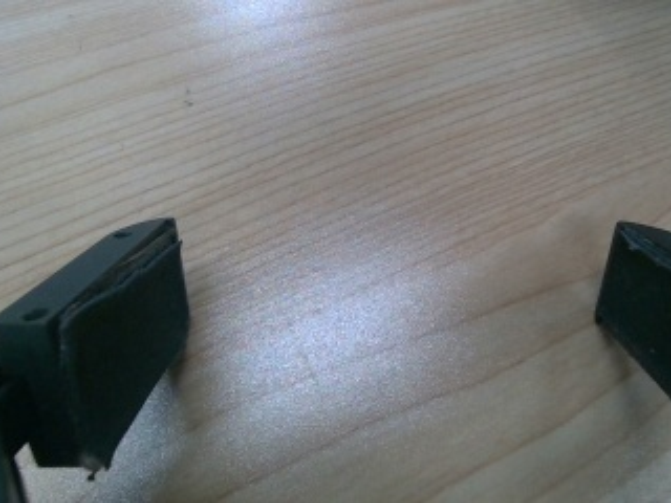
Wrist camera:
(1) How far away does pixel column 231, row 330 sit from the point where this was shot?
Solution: Along the camera's viewing axis, pixel column 231, row 330 is 9.8 cm out.
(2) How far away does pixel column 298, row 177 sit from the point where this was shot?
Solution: Along the camera's viewing axis, pixel column 298, row 177 is 11.3 cm out.
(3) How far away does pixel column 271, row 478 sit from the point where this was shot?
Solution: Along the camera's viewing axis, pixel column 271, row 478 is 8.7 cm out.
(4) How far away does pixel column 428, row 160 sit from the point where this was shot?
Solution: Along the camera's viewing axis, pixel column 428, row 160 is 11.4 cm out.
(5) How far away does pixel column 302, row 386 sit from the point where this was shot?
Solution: Along the camera's viewing axis, pixel column 302, row 386 is 9.3 cm out.
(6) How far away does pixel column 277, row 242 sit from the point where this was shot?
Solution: Along the camera's viewing axis, pixel column 277, row 242 is 10.6 cm out.
